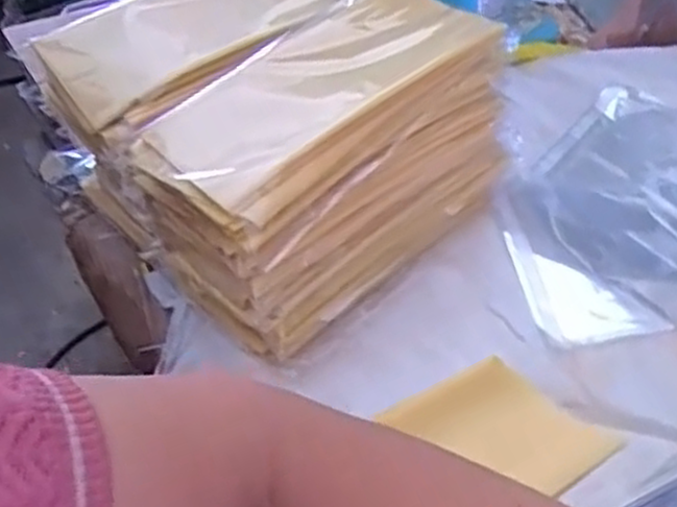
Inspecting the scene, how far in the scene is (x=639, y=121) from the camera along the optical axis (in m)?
0.795

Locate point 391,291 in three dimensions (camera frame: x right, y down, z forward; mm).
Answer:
(43, 30, 623)

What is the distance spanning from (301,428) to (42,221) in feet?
3.995

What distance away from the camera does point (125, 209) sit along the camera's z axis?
654 millimetres

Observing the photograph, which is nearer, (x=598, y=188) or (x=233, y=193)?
(x=233, y=193)

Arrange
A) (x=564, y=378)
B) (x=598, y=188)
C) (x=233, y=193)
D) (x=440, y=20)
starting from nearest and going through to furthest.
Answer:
(x=233, y=193), (x=564, y=378), (x=440, y=20), (x=598, y=188)

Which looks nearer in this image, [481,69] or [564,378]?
[564,378]

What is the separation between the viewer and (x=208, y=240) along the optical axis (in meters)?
0.558

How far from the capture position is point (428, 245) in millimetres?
661

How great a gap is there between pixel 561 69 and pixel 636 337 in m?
0.354

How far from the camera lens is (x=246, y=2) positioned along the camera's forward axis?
0.663m

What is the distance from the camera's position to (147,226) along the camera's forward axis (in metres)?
0.650

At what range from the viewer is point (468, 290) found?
2.076 ft

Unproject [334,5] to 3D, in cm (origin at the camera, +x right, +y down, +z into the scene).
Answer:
(-0.3, -21.3, 66.4)

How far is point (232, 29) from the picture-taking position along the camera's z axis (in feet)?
2.156

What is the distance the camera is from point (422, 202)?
648 millimetres

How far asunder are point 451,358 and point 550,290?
0.104m

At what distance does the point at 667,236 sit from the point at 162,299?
45.9 cm

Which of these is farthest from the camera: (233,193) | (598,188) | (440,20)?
(598,188)

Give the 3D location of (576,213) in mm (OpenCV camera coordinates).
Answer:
(228, -39, 735)

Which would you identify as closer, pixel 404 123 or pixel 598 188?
pixel 404 123

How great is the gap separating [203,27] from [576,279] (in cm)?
37.1

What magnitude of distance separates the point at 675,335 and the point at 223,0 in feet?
1.524
